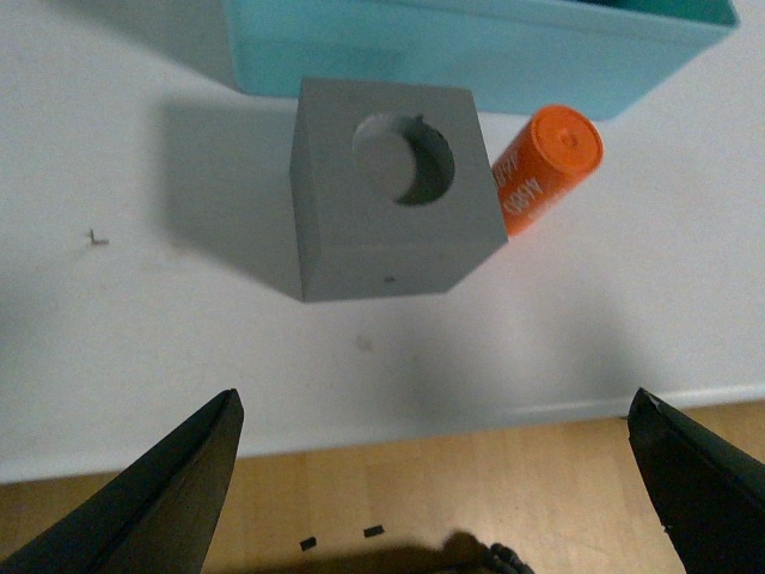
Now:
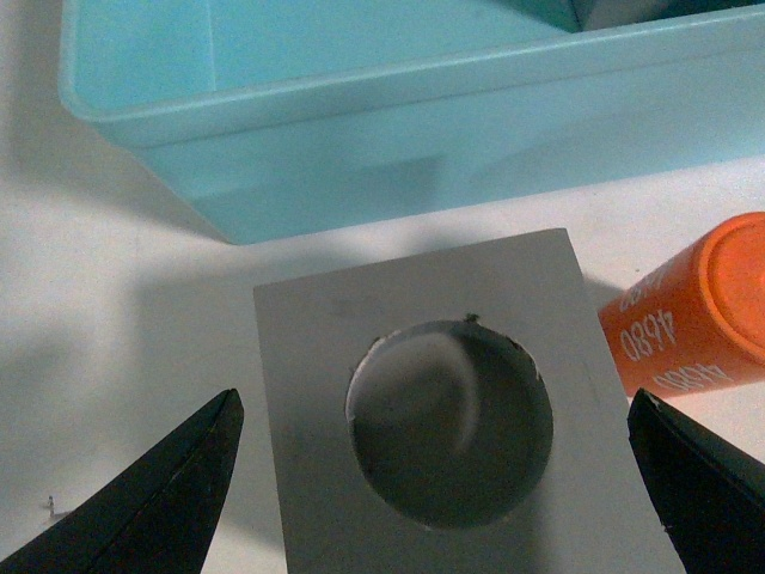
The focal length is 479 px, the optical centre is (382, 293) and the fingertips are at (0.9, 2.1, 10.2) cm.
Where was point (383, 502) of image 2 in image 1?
[368, 187]
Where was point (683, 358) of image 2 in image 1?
[519, 178]
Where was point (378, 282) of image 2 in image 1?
[372, 90]
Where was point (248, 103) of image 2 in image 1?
out of view
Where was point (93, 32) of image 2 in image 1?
out of view
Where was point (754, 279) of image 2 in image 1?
[556, 131]
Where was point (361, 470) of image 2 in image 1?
[358, 171]
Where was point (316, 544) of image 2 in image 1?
[333, 196]
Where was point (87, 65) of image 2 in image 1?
out of view
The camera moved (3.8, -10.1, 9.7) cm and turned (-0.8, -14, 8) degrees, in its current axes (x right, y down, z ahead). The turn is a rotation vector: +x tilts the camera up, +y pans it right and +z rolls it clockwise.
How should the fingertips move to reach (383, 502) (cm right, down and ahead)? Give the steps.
Match in image 1: (368, 187)
Lens distortion: small
Corrected for the turn = (368, 187) rotated by (0.8, 14, -8) degrees = (471, 173)
Parallax in y = 173 - 502 = -329 px
Pixels from centre = 173 - 293 = -120 px
Depth = (focal length · move down - pixels from centre · move ahead) / parallax = (479 · (-10.1) - (-120) · 9.7) / (-329) = (-4837.9 - (-1164)) / (-329) = -3673.9 / (-329) = 11.2 cm
Right of the camera = (x - centre x) · depth / focal length = (383 - 382) · 11.2 / 479 = 0.0 cm
Down from the camera = (y - centre y) · depth / focal length = (502 - 293) · 11.2 / 479 = 4.9 cm
Offset = (right, down, depth) - fingertips = (0.0, 4.9, 11.2) - (0.9, 2.1, 10.2) = (-0.9, 2.8, 1.0) cm
Is that point where the fingertips would close? no
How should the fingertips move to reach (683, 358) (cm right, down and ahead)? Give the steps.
Match in image 1: (519, 178)
Lens distortion: small
Corrected for the turn = (519, 178) rotated by (0.8, 14, -8) degrees = (638, 130)
Parallax in y = 130 - 358 = -228 px
Pixels from centre = 130 - 293 = -163 px
Depth = (focal length · move down - pixels from centre · move ahead) / parallax = (479 · (-10.1) - (-163) · 9.7) / (-228) = (-4837.9 - (-1581.1)) / (-228) = -3256.8 / (-228) = 14.3 cm
Right of the camera = (x - centre x) · depth / focal length = (683 - 382) · 14.3 / 479 = 9.0 cm
Down from the camera = (y - centre y) · depth / focal length = (358 - 293) · 14.3 / 479 = 1.9 cm
Offset = (right, down, depth) - fingertips = (9.0, 1.9, 14.3) - (0.9, 2.1, 10.2) = (8.1, -0.2, 4.1) cm
Is that point where the fingertips would close? no
